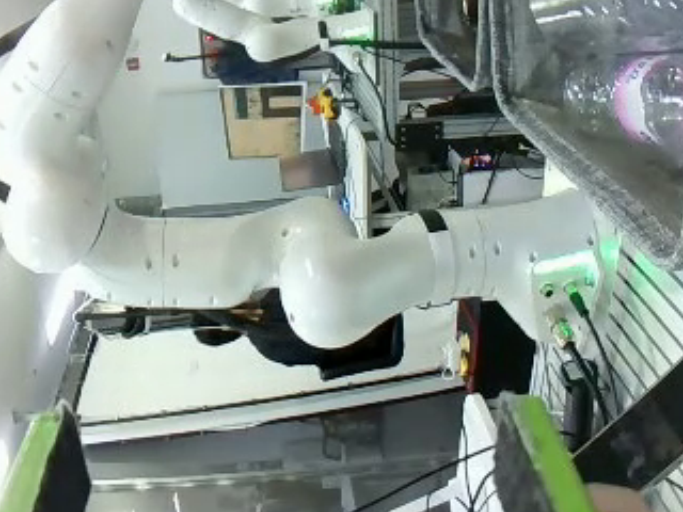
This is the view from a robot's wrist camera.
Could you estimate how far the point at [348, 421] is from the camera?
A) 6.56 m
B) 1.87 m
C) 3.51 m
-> C
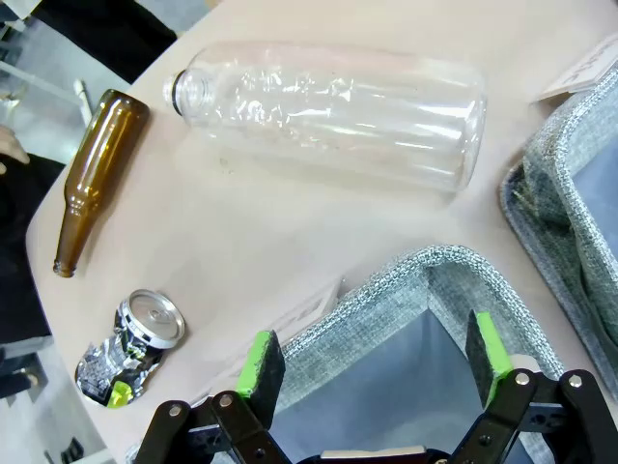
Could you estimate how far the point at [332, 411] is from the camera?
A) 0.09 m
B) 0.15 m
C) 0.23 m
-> C
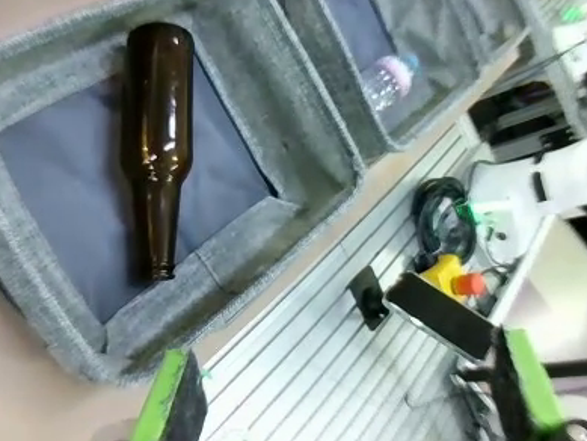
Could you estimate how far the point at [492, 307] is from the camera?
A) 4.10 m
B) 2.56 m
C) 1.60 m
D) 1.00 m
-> D
